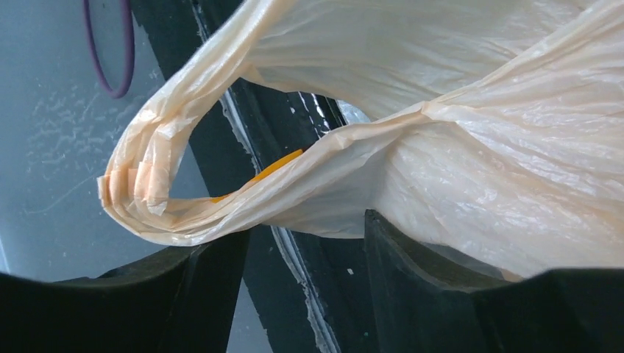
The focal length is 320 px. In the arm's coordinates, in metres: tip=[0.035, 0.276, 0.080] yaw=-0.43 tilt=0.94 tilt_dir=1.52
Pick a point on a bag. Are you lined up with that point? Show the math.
Bag: pixel (486, 165)
Spot straight below the gripper: (320, 211)
Error right in the picture ≈ 0.075 m
Error up in the picture ≈ 0.023 m
Picture right, in the arm's axes = (cos(yaw), sin(yaw)) = (cos(-0.43), sin(-0.43)) = (0.909, -0.417)
Picture up, in the arm's axes = (-sin(yaw), cos(yaw)) = (0.417, 0.909)
Move = error right * picture right + error up * picture up = 0.075 * (0.909, -0.417) + 0.023 * (0.417, 0.909) = (0.078, -0.010) m
Goal = tip + move = (0.035, 0.276) + (0.078, -0.010) = (0.113, 0.266) m
Distance to move = sqrt(0.078^2 + (-0.010)^2) = 0.079 m
Lined up (within 0.02 m)? 0.079 >= 0.02, so no
